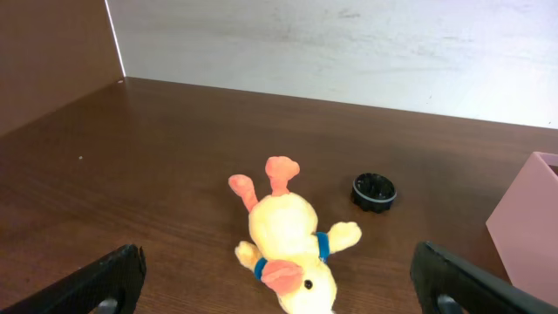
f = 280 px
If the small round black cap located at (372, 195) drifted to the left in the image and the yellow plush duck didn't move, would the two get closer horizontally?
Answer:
Yes.
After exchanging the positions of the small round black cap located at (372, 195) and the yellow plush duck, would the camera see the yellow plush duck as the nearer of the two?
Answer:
No.
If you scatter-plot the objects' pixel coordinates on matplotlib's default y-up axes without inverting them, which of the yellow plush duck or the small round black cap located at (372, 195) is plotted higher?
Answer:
The yellow plush duck.
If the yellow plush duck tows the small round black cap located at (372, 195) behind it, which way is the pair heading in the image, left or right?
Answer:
Left.
